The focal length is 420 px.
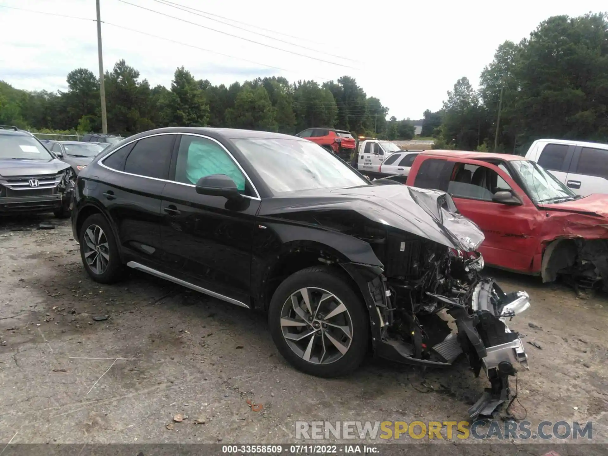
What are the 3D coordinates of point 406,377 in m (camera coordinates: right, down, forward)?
(0.78, 1.14, 3.23)

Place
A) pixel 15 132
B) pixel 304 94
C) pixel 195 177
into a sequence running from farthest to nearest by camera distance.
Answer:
pixel 304 94 > pixel 15 132 > pixel 195 177

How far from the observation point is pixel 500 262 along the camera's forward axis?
5445 mm

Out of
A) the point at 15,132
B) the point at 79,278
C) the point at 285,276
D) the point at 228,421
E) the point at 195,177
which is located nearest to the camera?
the point at 228,421

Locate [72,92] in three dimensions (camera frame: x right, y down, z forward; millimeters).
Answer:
(-38564, -22546, 70562)

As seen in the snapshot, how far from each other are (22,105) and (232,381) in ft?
299

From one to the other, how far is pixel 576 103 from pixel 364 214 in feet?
128

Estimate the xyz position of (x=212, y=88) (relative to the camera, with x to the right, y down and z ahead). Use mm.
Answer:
(-16948, -25700, 77875)

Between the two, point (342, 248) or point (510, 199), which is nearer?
point (342, 248)

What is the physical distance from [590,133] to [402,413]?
128ft

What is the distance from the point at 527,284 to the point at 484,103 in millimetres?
58292

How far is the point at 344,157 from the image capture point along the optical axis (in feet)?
82.6

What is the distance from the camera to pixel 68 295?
4.60 m

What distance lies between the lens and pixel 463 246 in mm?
3234

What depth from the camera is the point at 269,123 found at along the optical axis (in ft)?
212

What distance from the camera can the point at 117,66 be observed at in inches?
2616

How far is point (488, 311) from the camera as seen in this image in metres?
2.83

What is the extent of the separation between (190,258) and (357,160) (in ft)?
57.0

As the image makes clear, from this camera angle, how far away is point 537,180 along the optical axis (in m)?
5.70

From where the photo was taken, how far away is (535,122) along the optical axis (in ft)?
123

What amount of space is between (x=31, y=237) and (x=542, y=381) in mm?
7618

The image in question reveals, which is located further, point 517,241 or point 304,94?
point 304,94

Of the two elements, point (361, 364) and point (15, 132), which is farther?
point (15, 132)
